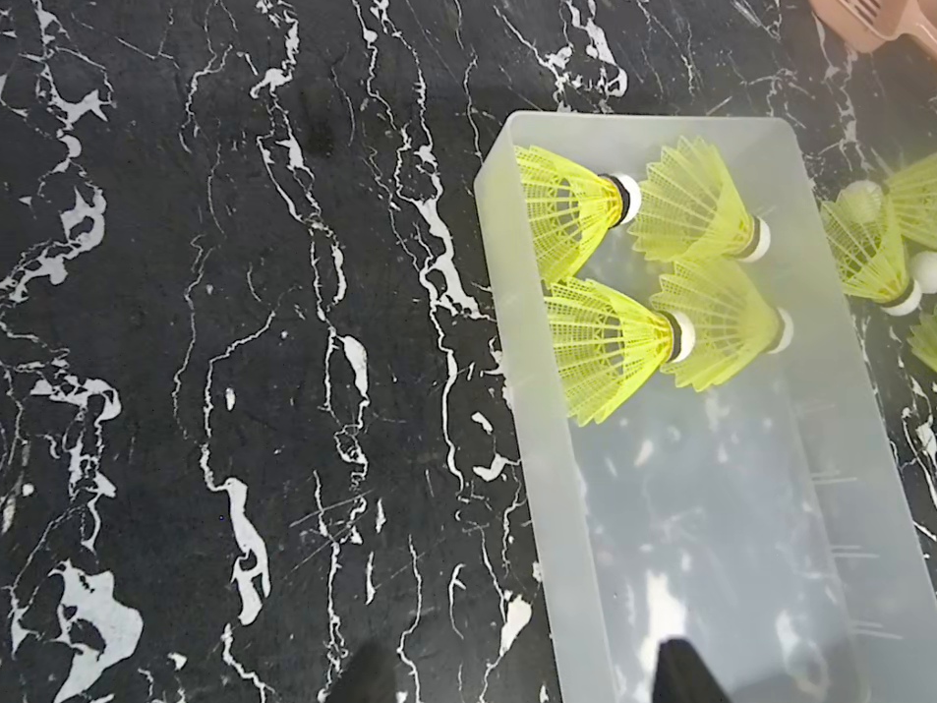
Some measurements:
Question: Quick one: the pinched shuttlecock near x=691, y=224 wider than 26 millimetres?
Answer: yes

Question: On the screen, to get to the pinched shuttlecock near x=691, y=224, which vertical direction does the frosted translucent storage box near x=718, y=510 need to take?
Answer: up

Question: Which way sideways should the pinched shuttlecock near x=691, y=224 move so that it sits halfway across the photo horizontally?
Answer: left

Question: To place the frosted translucent storage box near x=718, y=510 at the horizontal centre of the image, should we move it left or right?
Answer: left

